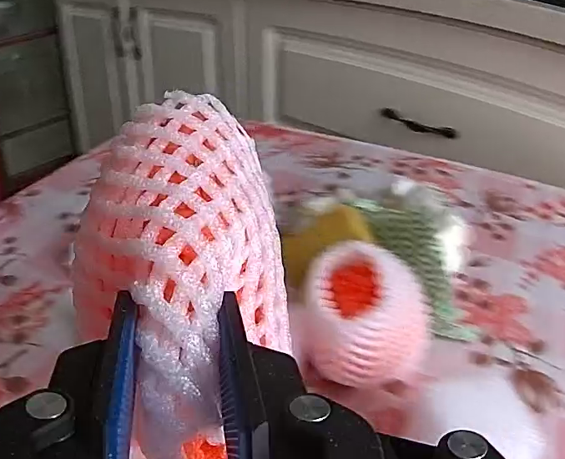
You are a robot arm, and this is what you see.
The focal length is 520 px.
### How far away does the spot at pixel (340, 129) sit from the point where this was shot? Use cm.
83.9 cm

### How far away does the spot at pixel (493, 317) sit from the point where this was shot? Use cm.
38.3 cm

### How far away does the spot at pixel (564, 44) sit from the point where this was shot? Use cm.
51.9 cm

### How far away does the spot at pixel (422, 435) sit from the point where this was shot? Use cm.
29.4 cm

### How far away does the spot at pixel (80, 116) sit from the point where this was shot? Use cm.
144.3 cm

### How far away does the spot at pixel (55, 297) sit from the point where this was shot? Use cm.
38.3 cm

